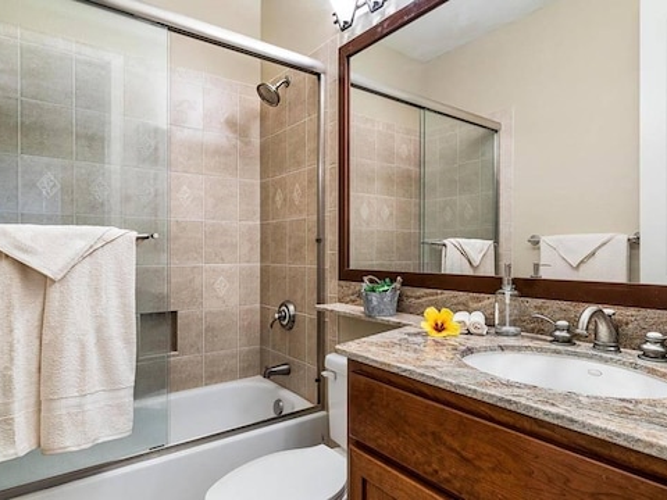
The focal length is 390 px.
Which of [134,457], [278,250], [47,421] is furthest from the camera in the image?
[278,250]

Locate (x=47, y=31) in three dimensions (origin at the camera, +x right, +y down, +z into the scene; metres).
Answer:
(-1.06, -0.82, 1.56)

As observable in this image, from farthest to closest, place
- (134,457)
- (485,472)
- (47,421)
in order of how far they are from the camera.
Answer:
1. (134,457)
2. (47,421)
3. (485,472)

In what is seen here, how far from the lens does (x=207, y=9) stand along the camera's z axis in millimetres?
2242

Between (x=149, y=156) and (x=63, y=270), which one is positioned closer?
(x=63, y=270)

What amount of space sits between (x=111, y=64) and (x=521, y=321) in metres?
1.71

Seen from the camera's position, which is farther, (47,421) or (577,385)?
(47,421)

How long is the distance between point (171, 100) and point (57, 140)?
0.69m

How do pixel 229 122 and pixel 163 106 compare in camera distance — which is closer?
pixel 163 106

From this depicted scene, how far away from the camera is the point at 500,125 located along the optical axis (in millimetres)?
1154

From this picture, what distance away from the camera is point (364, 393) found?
878mm

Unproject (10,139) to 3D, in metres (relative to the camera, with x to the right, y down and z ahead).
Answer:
(-1.16, -0.40, 1.52)

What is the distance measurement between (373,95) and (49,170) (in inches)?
49.6

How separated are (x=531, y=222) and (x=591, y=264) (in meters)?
0.20

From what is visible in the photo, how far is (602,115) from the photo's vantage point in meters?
0.93

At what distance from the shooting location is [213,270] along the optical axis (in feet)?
7.25

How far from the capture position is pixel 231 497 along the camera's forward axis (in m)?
1.14

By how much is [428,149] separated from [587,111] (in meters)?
0.55

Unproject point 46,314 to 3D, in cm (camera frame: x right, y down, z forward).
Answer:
(-83, 19, 123)

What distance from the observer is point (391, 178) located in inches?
62.3

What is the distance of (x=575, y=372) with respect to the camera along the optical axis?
833 mm

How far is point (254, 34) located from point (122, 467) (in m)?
2.29

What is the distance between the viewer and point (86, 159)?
5.05ft
